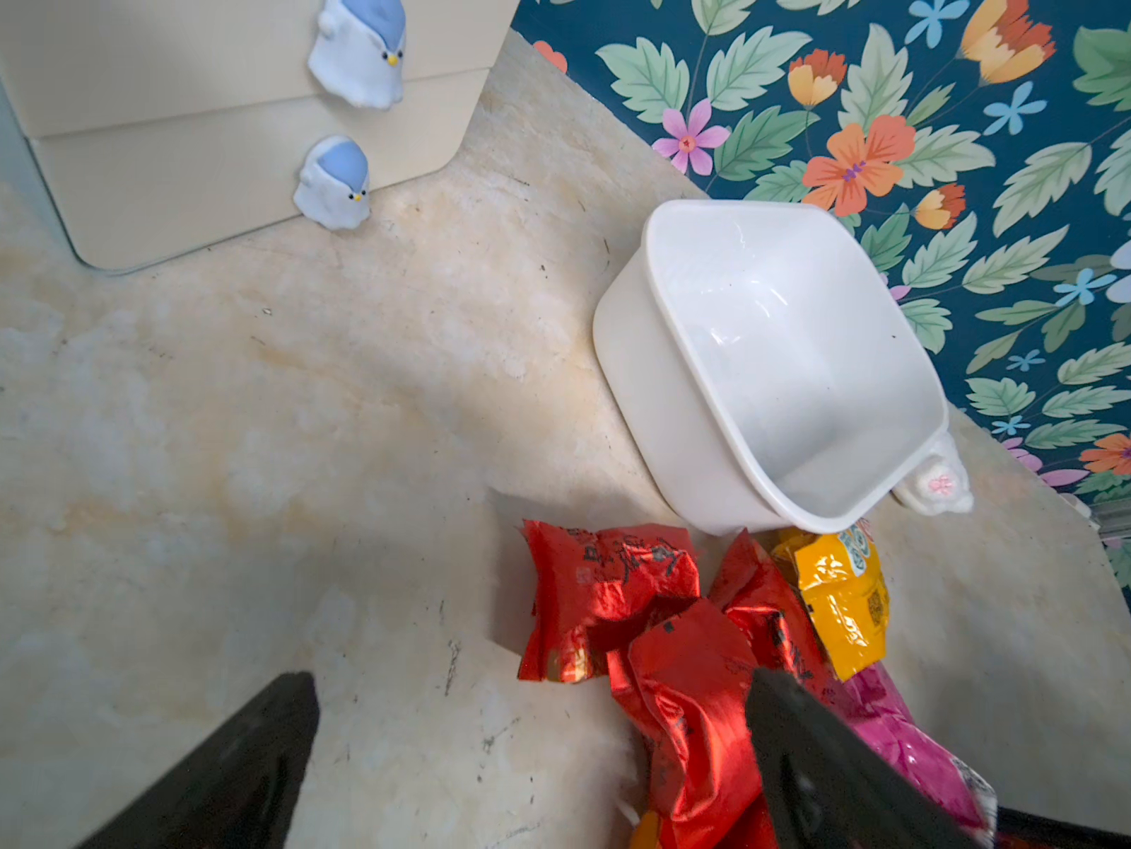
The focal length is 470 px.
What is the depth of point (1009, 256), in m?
0.418
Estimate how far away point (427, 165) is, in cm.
24.2
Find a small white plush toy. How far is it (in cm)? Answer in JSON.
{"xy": [359, 45], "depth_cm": 14.1}
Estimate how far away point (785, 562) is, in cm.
20.5
